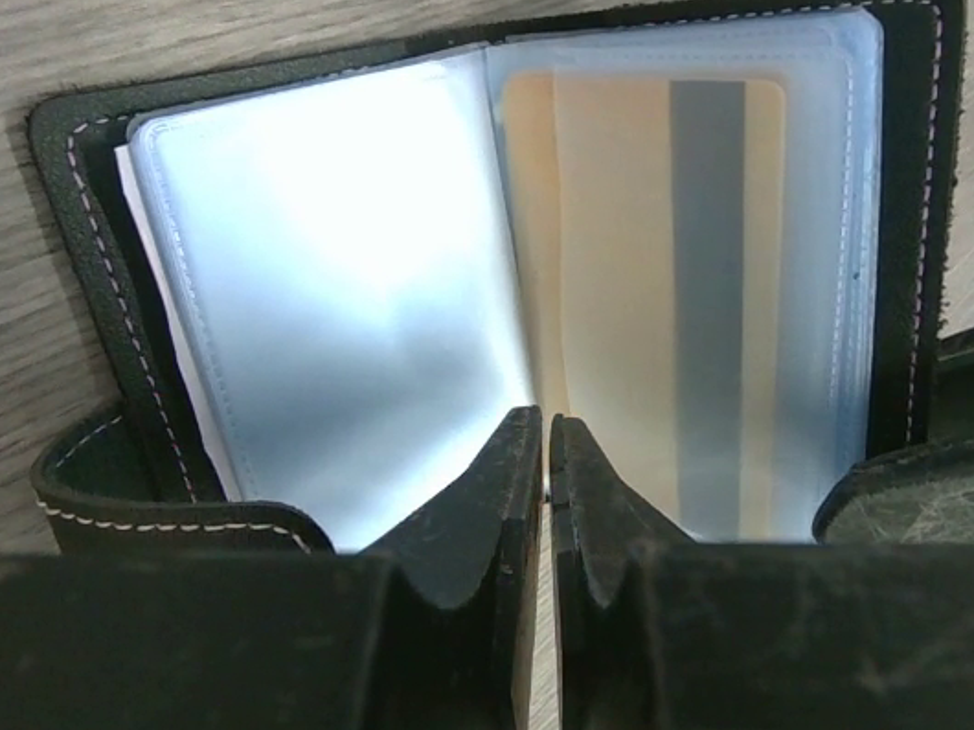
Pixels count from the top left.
The lateral offset of the card holder at x=146, y=480 from the gripper fingertips is 6 cm left.
